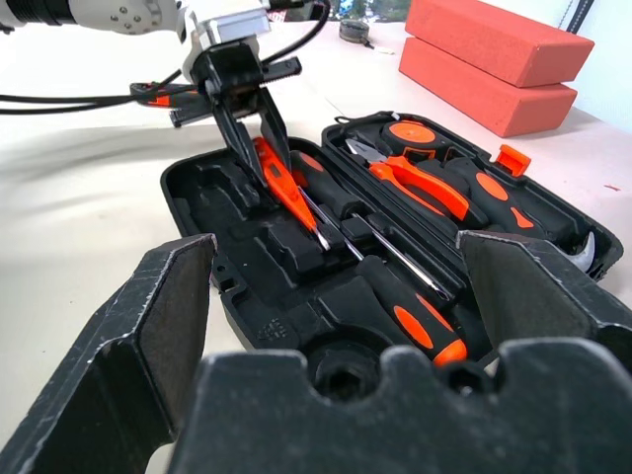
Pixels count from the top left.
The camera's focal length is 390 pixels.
Operator: As seen in the photo, which lies farther from the camera: the spot at pixel [257, 71] or the spot at pixel [258, 287]?
Robot: The spot at pixel [257, 71] is further.
Operator: Please compare the spot at pixel [110, 222] and the spot at pixel [200, 298] and say which is nearer to the camera.
Robot: Pretty sure it's the spot at pixel [200, 298].
Operator: Depth reading at the spot at pixel [334, 142]?
Robot: Roughly 14.1 in from the viewpoint.
